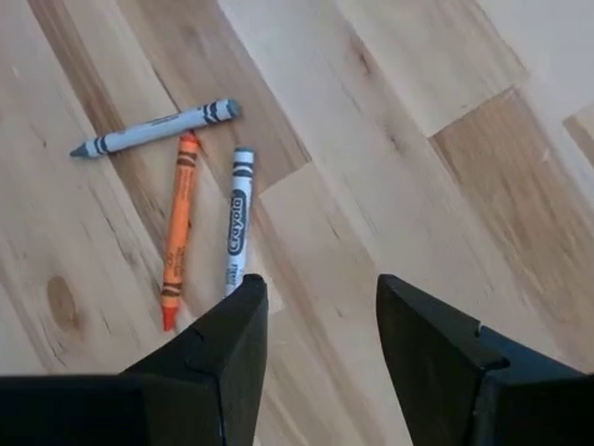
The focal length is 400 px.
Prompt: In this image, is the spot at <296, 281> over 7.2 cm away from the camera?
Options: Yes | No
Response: Yes

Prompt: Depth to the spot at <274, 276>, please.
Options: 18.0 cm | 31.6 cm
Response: 18.0 cm

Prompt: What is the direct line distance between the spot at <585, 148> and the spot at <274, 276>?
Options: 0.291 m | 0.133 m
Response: 0.133 m

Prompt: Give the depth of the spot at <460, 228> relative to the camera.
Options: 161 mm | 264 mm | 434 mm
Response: 161 mm

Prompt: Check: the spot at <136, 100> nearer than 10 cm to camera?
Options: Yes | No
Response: No

